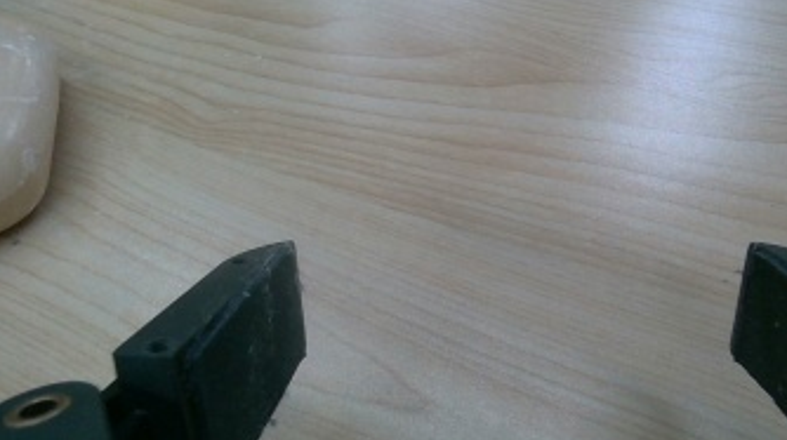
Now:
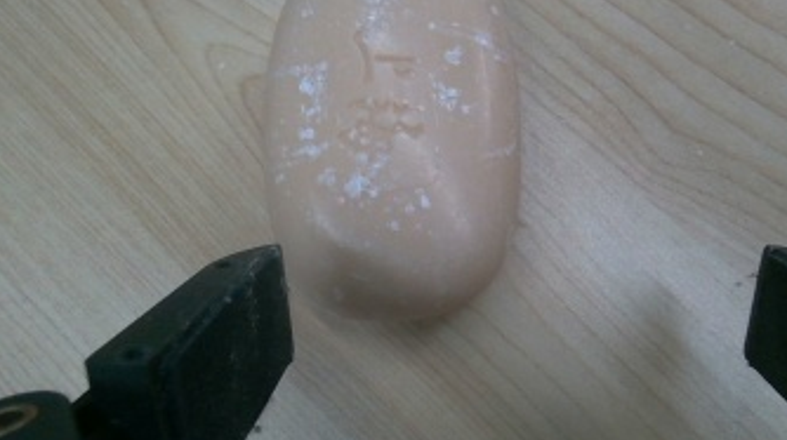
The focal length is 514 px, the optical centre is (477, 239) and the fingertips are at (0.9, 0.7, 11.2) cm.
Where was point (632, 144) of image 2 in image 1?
[185, 119]
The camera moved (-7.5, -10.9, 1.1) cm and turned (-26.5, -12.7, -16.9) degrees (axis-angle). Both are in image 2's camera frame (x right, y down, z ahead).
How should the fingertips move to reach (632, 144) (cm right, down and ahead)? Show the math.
Same point in image 1: (185, 119)
Lens distortion: small
Without the rotation = (185, 119) rotated by (26.5, 12.7, 16.9) degrees = (354, -242)
Parallax in y = -242 - 144 = -386 px
Pixels from centre = -242 - 239 = -481 px
Depth = (focal length * move down - pixels from centre * move ahead) / parallax = (514 * (-10.9) - (-481) * 1.1) / (-386) = (-5602.6 - (-529.1)) / (-386) = -5073.5 / (-386) = 13.1 cm
Right of the camera = (x - centre x) * depth / focal length = (632 - 477) * 13.1 / 514 = 4.0 cm
Down from the camera = (y - centre y) * depth / focal length = (144 - 239) * 13.1 / 514 = -2.4 cm
From the fingertips = (right, down, depth) - fingertips = (4.0, -2.4, 13.1) - (0.9, 0.7, 11.2) = (3.1, -3.1, 1.9) cm
Between the fingers? no
